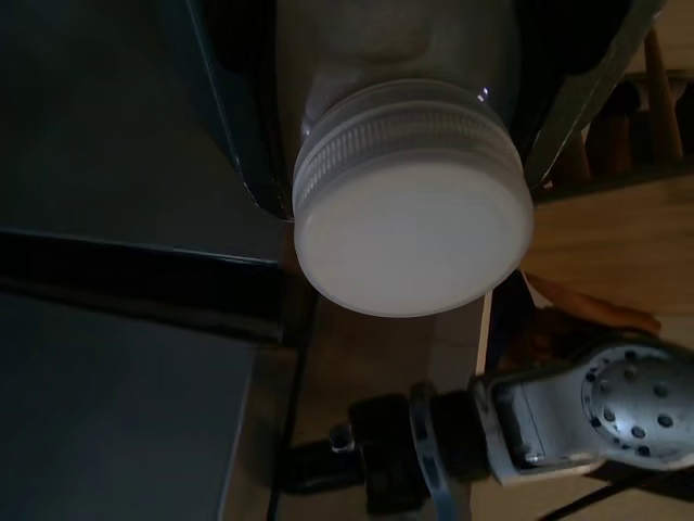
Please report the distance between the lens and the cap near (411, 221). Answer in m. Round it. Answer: 0.06 m
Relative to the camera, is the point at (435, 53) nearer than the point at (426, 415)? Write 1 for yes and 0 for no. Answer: 1
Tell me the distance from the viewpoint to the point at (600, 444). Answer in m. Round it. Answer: 0.21 m
